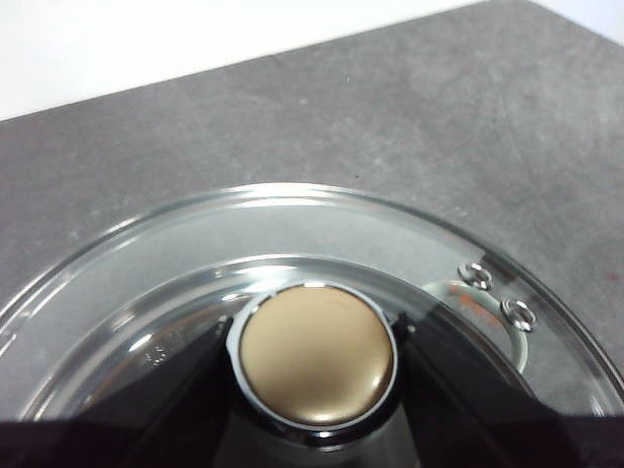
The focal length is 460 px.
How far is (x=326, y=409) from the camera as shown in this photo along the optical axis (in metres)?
0.094

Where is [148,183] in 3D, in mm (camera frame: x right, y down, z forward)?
(-176, -54, 501)

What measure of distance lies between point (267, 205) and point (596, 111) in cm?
61.3

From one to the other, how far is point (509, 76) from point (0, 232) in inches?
27.11

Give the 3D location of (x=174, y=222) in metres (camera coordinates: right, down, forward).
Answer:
(-0.062, -0.005, 0.208)

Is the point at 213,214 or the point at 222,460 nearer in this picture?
the point at 222,460

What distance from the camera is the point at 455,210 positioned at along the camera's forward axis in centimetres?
50.1

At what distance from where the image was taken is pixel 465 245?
8.93 inches

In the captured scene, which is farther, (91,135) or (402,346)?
(91,135)

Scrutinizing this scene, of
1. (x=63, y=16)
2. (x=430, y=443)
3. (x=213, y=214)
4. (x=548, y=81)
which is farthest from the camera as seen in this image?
(x=548, y=81)

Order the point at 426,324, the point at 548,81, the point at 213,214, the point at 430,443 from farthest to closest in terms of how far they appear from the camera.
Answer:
the point at 548,81, the point at 213,214, the point at 426,324, the point at 430,443

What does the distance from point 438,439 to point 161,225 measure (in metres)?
0.153

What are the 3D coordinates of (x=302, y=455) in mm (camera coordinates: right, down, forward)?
(-2, 47, 99)

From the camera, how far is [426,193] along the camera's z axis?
20.32 inches

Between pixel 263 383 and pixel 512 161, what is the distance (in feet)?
1.780

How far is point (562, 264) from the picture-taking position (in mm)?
456

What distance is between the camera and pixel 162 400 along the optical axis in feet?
0.279

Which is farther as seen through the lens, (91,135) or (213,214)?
(91,135)

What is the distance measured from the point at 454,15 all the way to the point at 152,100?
560 mm

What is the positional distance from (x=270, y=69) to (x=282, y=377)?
25.24 inches

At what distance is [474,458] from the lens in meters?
0.078

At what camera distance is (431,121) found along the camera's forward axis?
0.609 m

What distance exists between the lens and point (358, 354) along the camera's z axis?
10.2cm
